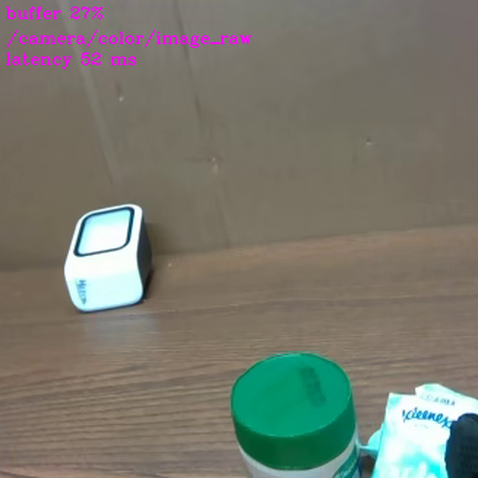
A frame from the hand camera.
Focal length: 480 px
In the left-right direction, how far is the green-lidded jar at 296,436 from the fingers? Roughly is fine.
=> 3 centimetres to the right or so.
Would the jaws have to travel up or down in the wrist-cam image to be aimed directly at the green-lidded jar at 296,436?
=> Down, in the camera frame.
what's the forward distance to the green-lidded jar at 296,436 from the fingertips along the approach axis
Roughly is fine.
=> Something like 10 centimetres.
